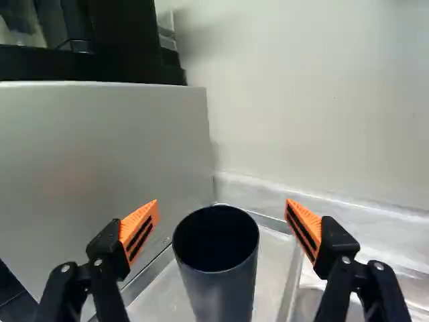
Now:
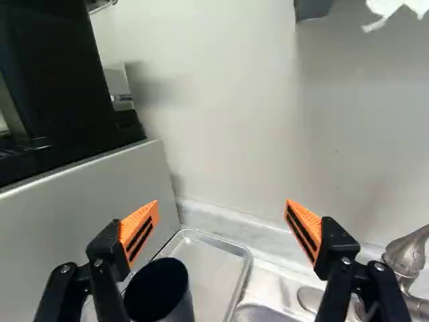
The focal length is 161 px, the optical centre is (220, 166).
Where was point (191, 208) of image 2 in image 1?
[228, 179]
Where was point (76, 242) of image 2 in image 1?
[109, 177]
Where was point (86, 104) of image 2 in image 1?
[131, 20]
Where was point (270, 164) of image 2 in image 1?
[338, 114]
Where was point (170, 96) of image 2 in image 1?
[214, 43]
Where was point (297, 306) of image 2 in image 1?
hidden
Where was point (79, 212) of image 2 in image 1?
[116, 140]
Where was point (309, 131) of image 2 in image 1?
[399, 63]
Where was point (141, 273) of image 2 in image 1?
[187, 217]
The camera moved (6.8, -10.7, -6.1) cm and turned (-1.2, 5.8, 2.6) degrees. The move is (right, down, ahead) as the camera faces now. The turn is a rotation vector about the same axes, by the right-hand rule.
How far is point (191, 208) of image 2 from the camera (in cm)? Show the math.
In image 1: (228, 179)
Lens distortion: small
Without the rotation = (228, 179) rotated by (1.2, -5.8, -2.6) degrees = (212, 176)
Parallax in y = 176 − 208 = -32 px
Pixels from centre = 176 − 166 = 10 px
Depth = (focal length × move down − pixels from centre × move ahead) ÷ parallax = (161 × (-10.7) − 10 × (-6.1)) ÷ (-32) = (-1722.7 − (-61)) ÷ (-32) = -1661.7 ÷ (-32) = 51.9 cm
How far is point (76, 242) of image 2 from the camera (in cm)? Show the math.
In image 1: (109, 177)
Lens distortion: small
Without the rotation = (109, 177) rotated by (1.2, -5.8, -2.6) degrees = (84, 180)
Parallax in y = 180 − 242 = -62 px
Pixels from centre = 180 − 166 = 14 px
Depth = (focal length × move down − pixels from centre × move ahead) ÷ parallax = (161 × (-10.7) − 14 × (-6.1)) ÷ (-62) = (-1722.7 − (-85.4)) ÷ (-62) = -1637.3 ÷ (-62) = 26.4 cm
